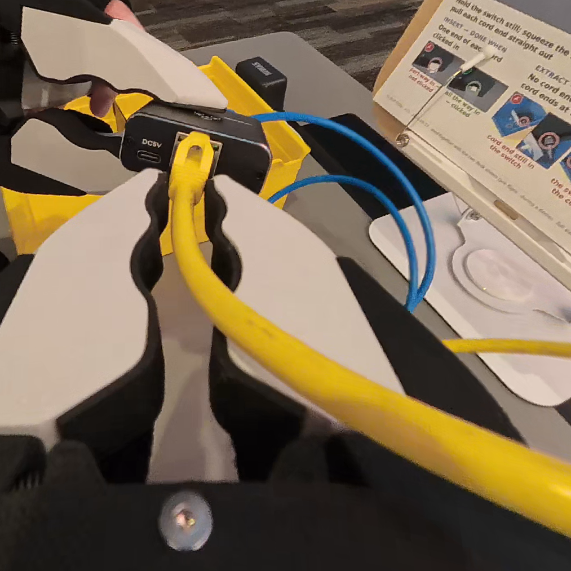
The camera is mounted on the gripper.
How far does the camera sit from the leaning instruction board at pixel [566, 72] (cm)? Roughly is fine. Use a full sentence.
The camera sees the leaning instruction board at pixel [566, 72] at a depth of 34 cm.

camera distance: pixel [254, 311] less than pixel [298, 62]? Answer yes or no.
Yes.

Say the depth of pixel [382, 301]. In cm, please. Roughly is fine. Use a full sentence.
The camera's distance to pixel [382, 301] comes out to 9 cm.

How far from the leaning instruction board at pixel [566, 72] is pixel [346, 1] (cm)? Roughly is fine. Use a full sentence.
The Euclidean distance from pixel [346, 1] to the leaning instruction board at pixel [566, 72] measures 292 cm.

